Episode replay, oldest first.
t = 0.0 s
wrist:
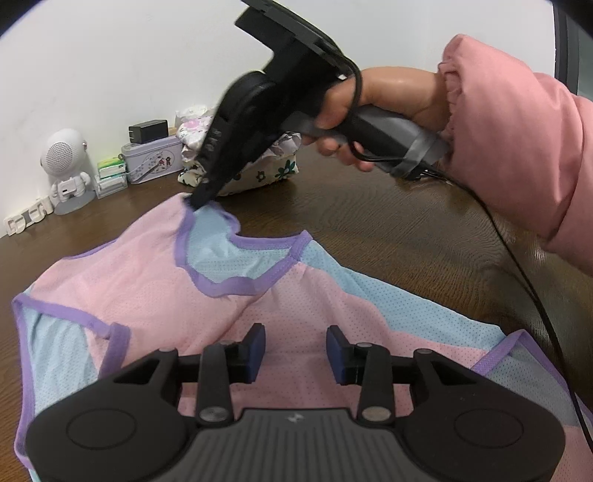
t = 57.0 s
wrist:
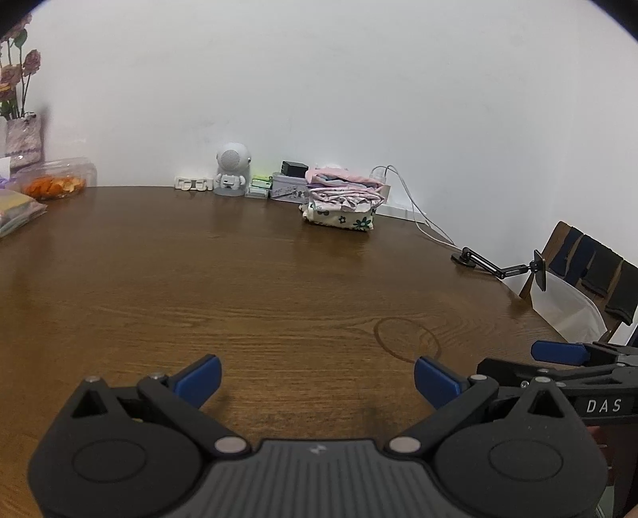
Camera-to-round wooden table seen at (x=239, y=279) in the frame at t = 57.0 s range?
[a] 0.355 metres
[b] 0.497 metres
a
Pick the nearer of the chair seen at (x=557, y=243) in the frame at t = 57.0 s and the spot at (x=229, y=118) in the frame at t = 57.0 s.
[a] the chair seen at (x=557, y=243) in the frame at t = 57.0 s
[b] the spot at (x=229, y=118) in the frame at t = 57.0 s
b
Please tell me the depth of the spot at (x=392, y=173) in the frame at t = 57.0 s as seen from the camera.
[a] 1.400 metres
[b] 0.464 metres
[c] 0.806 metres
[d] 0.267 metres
c
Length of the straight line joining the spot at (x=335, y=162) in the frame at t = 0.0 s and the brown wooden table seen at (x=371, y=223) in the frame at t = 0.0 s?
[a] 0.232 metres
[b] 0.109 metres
a
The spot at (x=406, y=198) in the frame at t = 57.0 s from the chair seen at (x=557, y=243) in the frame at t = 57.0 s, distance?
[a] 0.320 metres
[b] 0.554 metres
b
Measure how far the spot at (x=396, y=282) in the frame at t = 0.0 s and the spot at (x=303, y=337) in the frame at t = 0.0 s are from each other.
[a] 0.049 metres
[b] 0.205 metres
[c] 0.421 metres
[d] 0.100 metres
d
